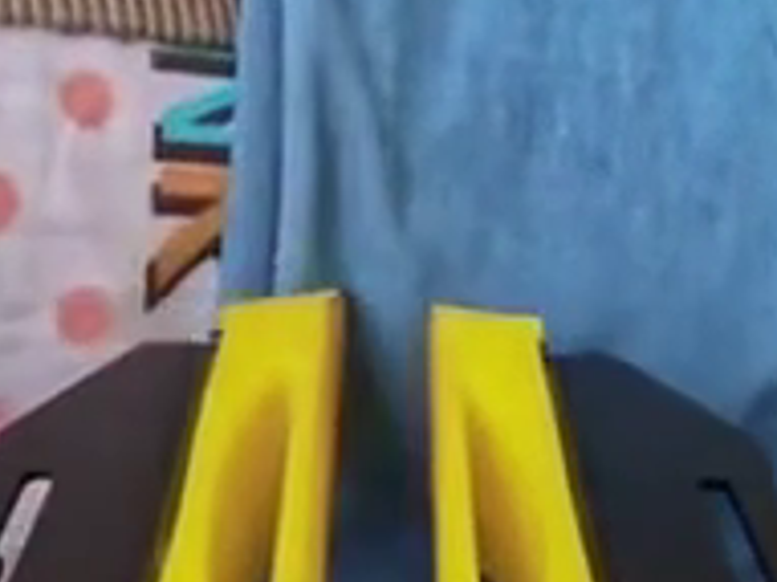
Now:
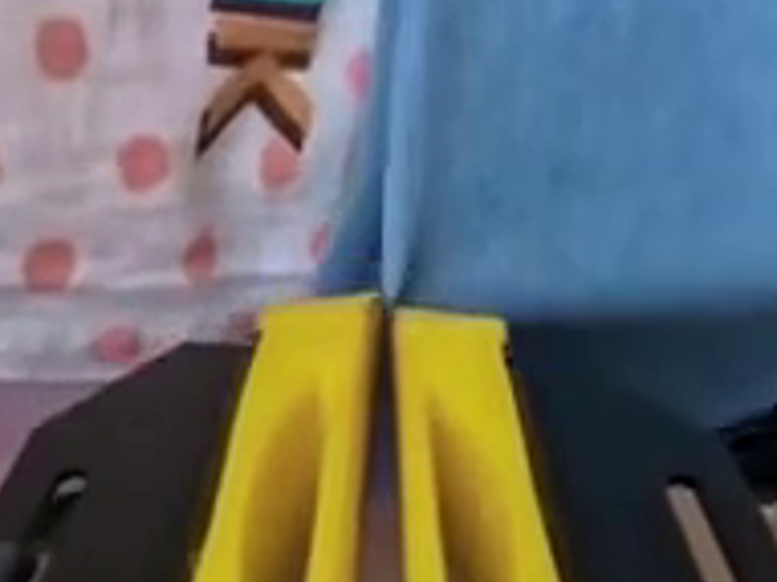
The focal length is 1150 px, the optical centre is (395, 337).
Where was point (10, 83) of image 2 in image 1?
out of view
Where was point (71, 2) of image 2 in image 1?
out of view
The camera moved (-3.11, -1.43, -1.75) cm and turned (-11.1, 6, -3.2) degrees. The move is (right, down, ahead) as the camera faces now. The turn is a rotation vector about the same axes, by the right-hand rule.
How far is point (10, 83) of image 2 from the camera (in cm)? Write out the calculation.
Match in image 1: out of view, so can't triangulate
Depth by eye: about 19.6 cm
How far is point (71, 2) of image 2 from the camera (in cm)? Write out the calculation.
Match in image 1: out of view, so can't triangulate
Depth by eye: about 20.0 cm
